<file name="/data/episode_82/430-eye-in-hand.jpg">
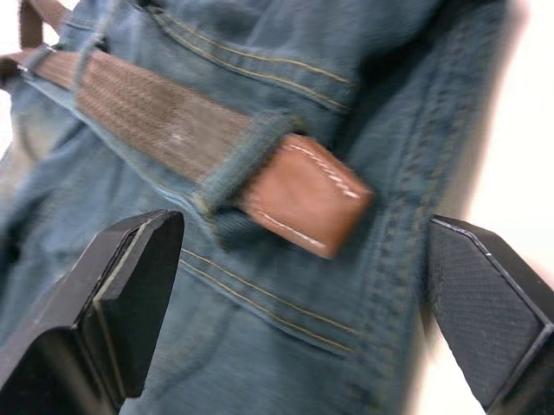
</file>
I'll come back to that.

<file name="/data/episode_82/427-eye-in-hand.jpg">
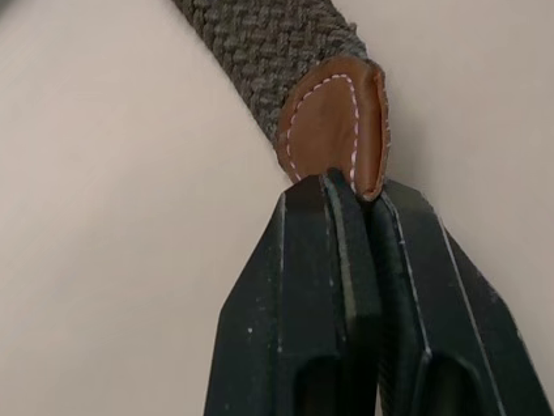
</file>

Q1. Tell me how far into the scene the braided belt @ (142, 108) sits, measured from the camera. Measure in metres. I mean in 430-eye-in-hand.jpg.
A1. 0.152 m

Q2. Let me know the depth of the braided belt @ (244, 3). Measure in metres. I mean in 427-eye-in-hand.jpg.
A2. 0.131 m

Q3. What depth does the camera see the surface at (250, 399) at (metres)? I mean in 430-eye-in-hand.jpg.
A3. 0.110 m

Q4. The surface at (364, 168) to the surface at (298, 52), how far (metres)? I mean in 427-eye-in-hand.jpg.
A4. 0.049 m

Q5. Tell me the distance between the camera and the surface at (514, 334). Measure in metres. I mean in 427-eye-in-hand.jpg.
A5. 0.059 m

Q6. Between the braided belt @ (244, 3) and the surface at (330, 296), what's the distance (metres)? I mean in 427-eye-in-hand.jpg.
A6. 0.095 m

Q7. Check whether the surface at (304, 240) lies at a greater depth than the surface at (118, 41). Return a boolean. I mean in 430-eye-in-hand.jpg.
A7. false

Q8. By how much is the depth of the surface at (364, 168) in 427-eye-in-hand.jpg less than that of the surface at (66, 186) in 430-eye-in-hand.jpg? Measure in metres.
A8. 0.085 m

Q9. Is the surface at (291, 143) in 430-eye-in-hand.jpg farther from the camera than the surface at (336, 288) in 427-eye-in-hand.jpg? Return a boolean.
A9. true

